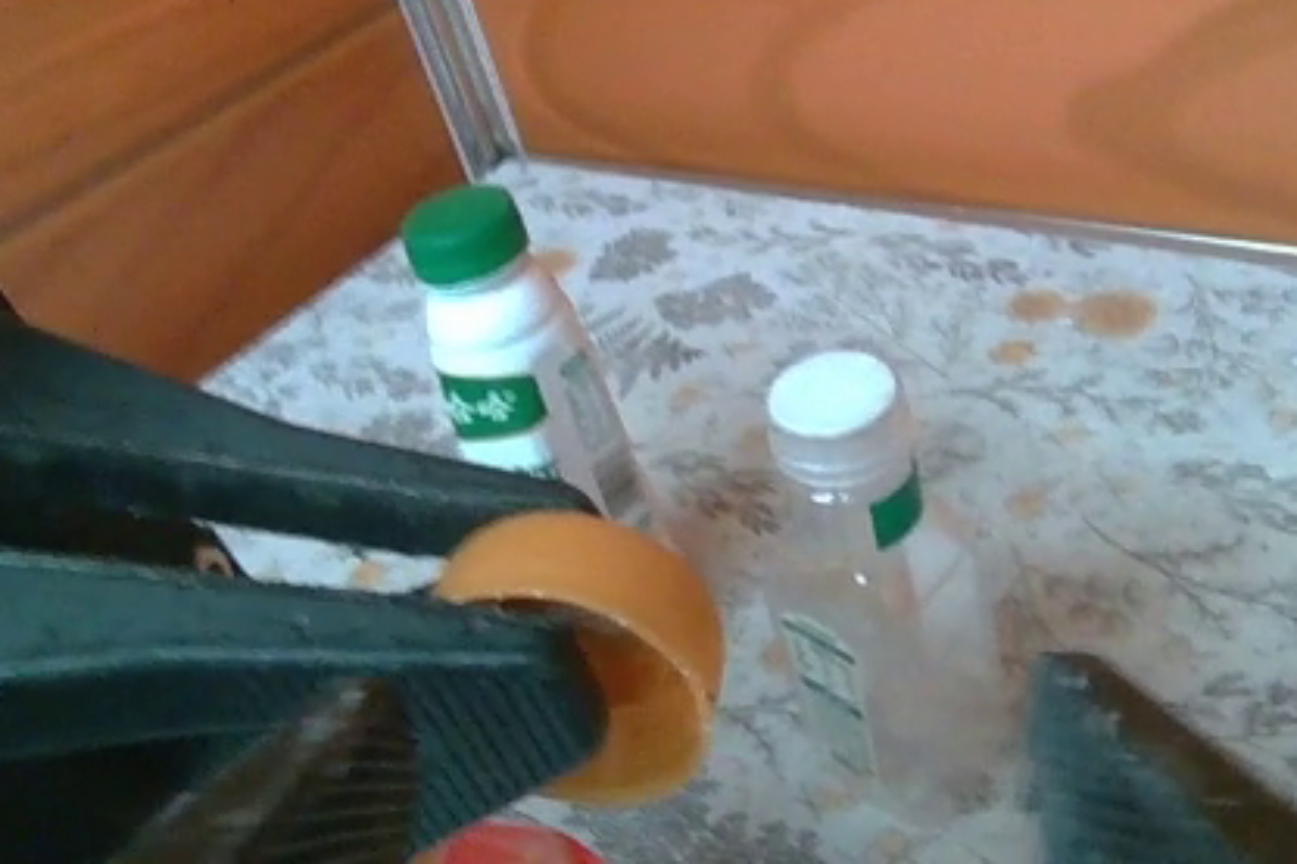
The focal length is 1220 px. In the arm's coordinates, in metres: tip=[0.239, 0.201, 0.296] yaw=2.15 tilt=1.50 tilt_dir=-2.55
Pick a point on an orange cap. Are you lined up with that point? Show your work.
Orange cap: pixel (600, 644)
Going straight down, the gripper lands: below the image
Error right in the image: about -0.012 m
Error up in the image: about 0.016 m
Image right, in the arm's axes = (cos(yaw), sin(yaw)) = (cos(2.15), sin(2.15)) = (-0.547, 0.837)
Image up, in the arm's axes = (-sin(yaw), cos(yaw)) = (-0.837, -0.547)
Move = error right * image right + error up * image up = -0.012 * (-0.547, 0.837) + 0.016 * (-0.837, -0.547) = (-0.007, -0.019) m
Goal = tip + move = (0.239, 0.201) + (-0.007, -0.019) = (0.232, 0.182) m
Distance to move = sqrt((-0.007)^2 + (-0.019)^2) = 0.02025 m
Lined up (within 0.02 m)? 0.02025 >= 0.02, so no
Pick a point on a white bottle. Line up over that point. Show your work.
White bottle: pixel (497, 372)
Going straight down, the gripper lands: below the image
Error right in the image: about -0.104 m
Error up in the image: about 0.279 m
Image right, in the arm's axes = (cos(yaw), sin(yaw)) = (cos(2.15), sin(2.15)) = (-0.547, 0.837)
Image up, in the arm's axes = (-sin(yaw), cos(yaw)) = (-0.837, -0.547)
Move = error right * image right + error up * image up = -0.104 * (-0.547, 0.837) + 0.279 * (-0.837, -0.547) = (-0.177, -0.240) m
Goal = tip + move = (0.239, 0.201) + (-0.177, -0.240) = (0.062, -0.039) m
Distance to move = sqrt((-0.177)^2 + (-0.240)^2) = 0.298 m
Lined up to begin with (within 0.02 m)? 0.298 >= 0.02, so no
